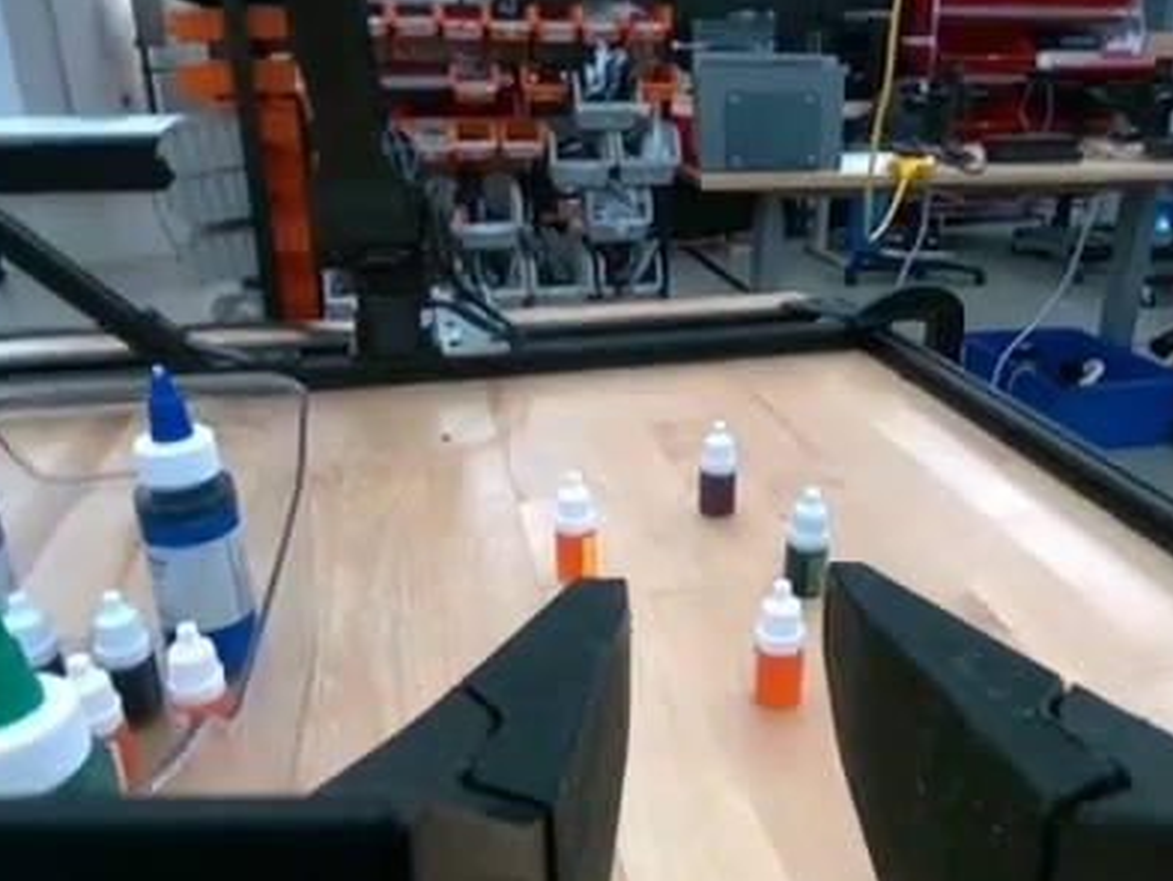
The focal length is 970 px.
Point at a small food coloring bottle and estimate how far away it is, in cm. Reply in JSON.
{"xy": [780, 625], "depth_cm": 35.2}
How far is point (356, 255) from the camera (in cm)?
66.1
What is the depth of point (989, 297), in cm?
340.1
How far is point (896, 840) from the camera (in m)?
0.08
